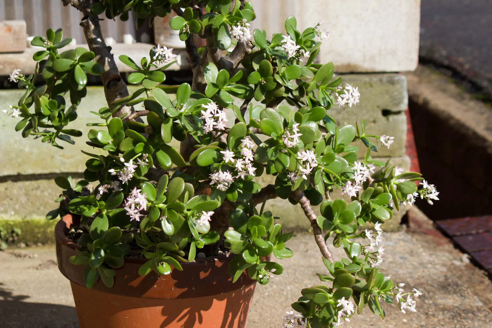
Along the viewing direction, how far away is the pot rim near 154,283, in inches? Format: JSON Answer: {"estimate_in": 44}
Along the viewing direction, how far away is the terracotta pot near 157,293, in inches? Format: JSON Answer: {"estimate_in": 44}
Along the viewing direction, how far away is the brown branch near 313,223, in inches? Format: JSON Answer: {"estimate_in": 43}
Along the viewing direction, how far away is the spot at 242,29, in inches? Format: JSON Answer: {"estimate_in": 42}
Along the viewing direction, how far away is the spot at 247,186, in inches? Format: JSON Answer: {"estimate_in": 41}
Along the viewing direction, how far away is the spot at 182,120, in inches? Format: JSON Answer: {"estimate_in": 40}
